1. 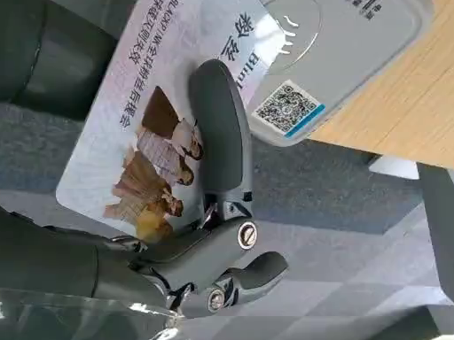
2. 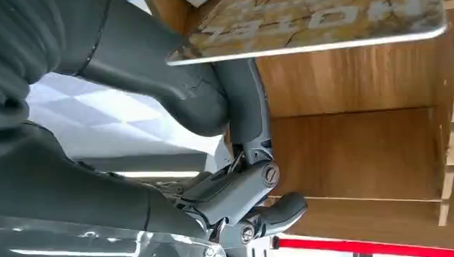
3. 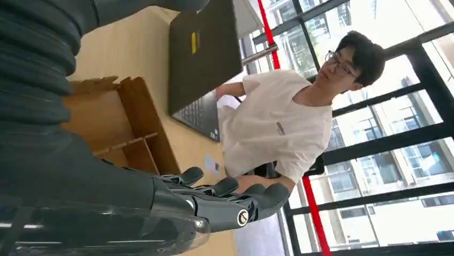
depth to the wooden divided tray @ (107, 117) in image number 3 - 384 millimetres
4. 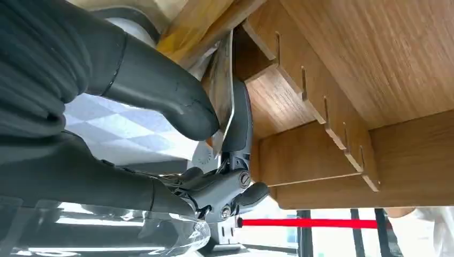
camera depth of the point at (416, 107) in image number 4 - 175 millimetres
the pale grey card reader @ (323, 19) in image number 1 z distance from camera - 134 millimetres
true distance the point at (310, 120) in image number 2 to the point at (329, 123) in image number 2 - 14 millimetres
